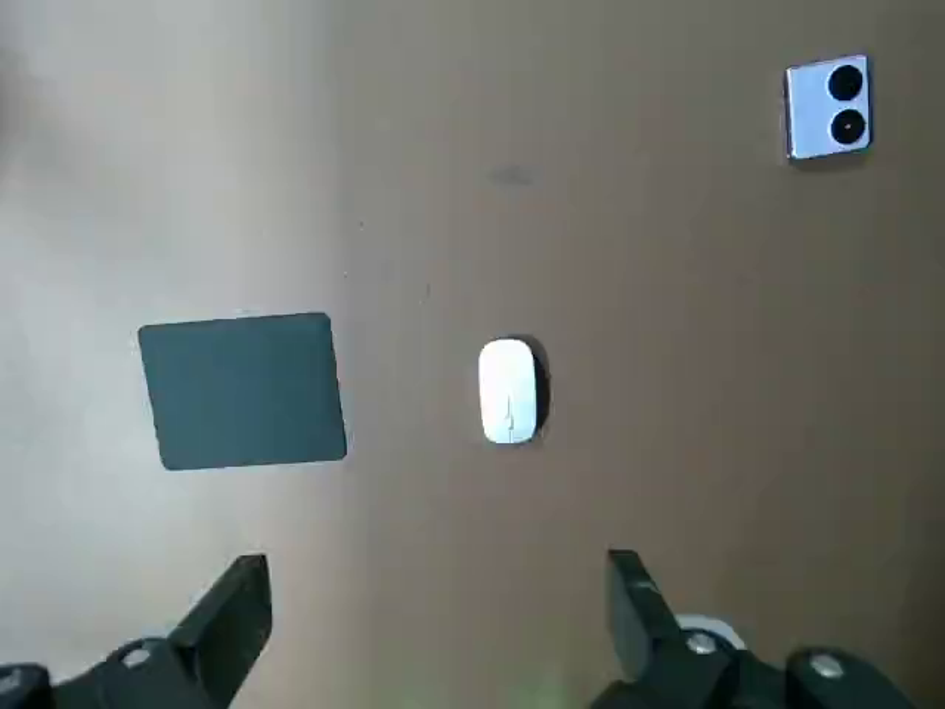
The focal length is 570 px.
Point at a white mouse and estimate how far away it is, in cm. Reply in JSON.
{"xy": [507, 361], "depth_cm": 59.2}
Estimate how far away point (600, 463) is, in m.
0.626
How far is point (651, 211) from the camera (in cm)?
57.4
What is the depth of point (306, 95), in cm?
55.7
